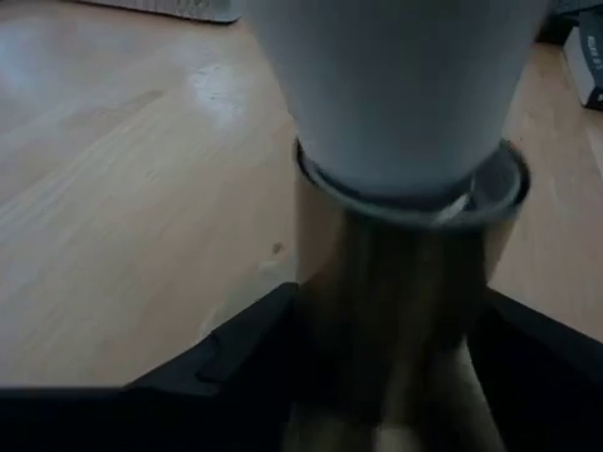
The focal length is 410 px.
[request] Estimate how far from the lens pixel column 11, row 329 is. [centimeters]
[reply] Around 13.8 cm
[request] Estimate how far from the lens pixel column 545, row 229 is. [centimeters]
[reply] Around 18.0 cm
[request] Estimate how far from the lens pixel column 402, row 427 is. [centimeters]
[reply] Around 11.0 cm
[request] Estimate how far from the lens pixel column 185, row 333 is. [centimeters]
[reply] Around 13.9 cm
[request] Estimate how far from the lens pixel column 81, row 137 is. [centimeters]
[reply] Around 22.0 cm
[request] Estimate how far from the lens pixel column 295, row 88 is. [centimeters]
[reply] Around 5.9 cm
